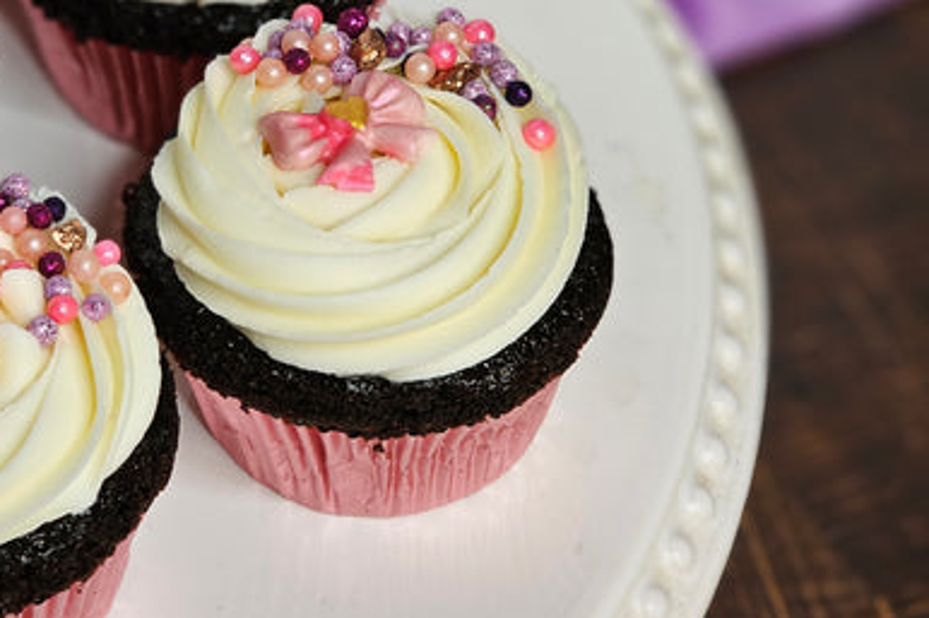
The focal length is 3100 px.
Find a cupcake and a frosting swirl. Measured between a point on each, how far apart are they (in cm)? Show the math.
Cupcake: at (371, 258), depth ≈ 46.5 cm
Frosting swirl: at (374, 234), depth ≈ 46.9 cm
Difference across the image ≈ 0.3 cm
Depth difference = 46.9 - 46.5 = 0.4 cm
Total distance = √(difference across the image² + depth difference²) = √(0.3² + 0.4²) = 0.5 cm
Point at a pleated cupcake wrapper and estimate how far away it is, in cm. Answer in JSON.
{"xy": [369, 460], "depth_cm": 48.0}
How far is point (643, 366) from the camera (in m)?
0.507
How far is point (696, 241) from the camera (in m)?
0.529
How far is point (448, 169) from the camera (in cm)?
47.7
